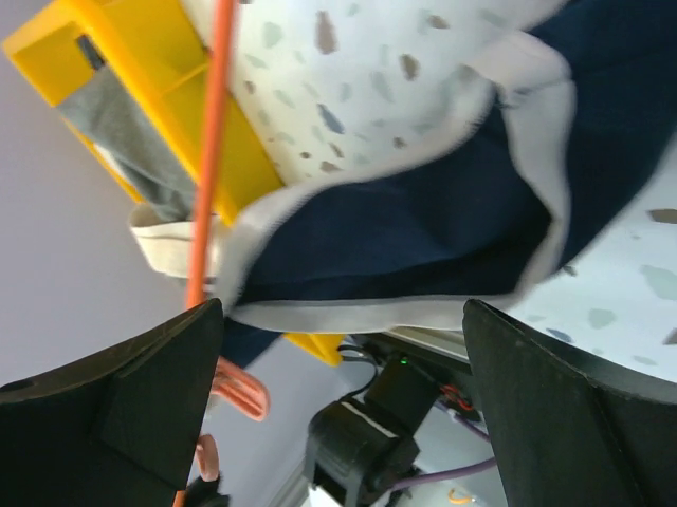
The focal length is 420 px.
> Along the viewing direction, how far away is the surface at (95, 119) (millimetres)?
289 millimetres.
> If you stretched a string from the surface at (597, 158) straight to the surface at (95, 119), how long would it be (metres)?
0.31 metres.
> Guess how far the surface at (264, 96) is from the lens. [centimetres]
28 centimetres.
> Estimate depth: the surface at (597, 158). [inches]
5 inches.
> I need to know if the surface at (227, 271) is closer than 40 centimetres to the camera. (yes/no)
Yes.
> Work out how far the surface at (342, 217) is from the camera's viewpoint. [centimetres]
15 centimetres.
